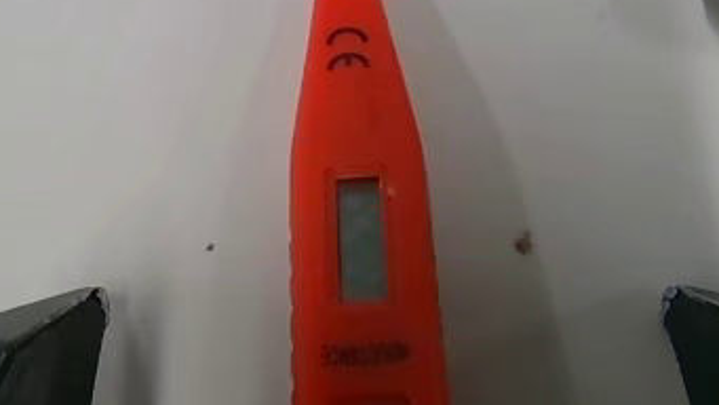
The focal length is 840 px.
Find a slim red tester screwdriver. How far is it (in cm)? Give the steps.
Pixel: (361, 321)
Edges: (289, 253), (432, 248)
Span in pixels = sqrt((432 - 289)^2 + (253 - 248)^2) = 143 px
Actual span ≈ 1.5 cm
Distance = focal length * actual span / span in pixels = 840 * 1.5 / 143 = 8.8 cm
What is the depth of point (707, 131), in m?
0.11
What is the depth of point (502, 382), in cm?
9.9
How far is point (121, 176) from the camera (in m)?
0.11
